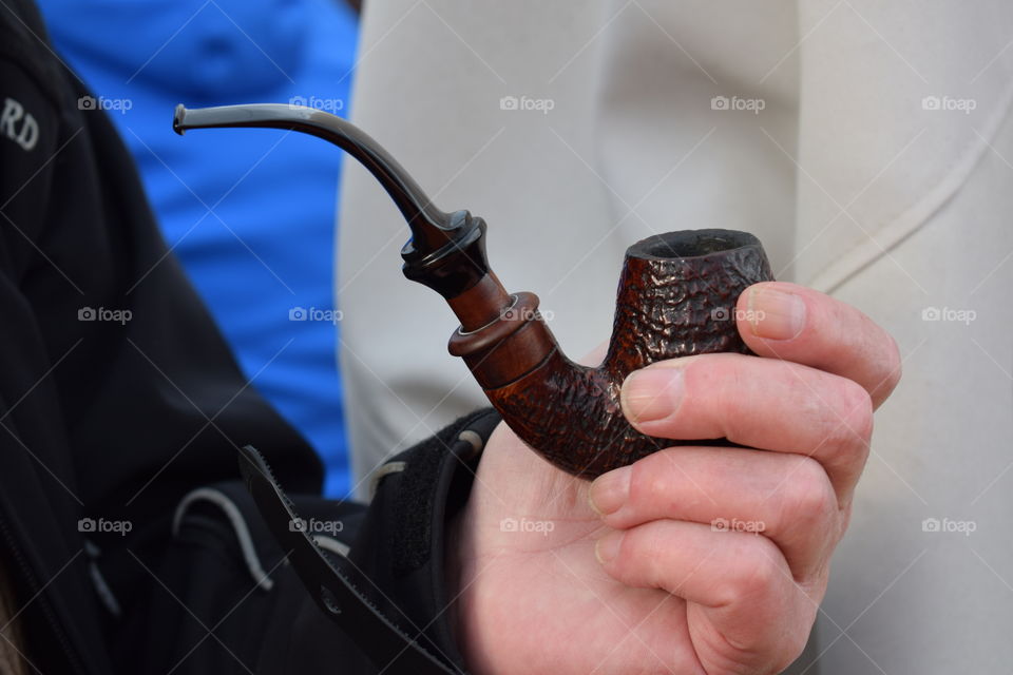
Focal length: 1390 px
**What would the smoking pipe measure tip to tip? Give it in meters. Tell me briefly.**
It's about 0.142 metres long.

